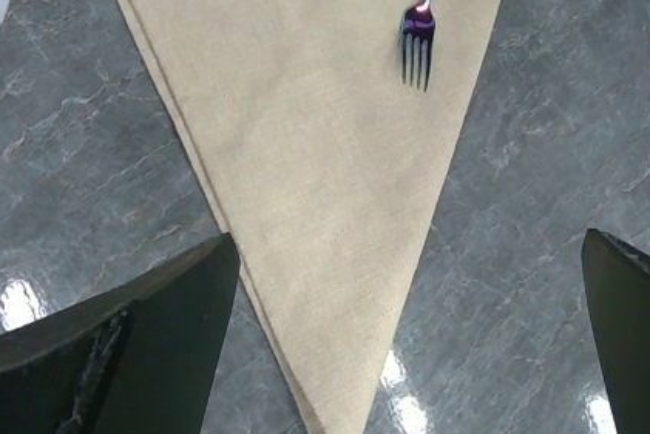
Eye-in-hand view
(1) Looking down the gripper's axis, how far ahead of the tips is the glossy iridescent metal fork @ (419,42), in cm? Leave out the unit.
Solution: 23.4
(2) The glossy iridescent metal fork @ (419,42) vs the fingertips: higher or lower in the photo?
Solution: higher
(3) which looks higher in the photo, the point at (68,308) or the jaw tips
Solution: the jaw tips
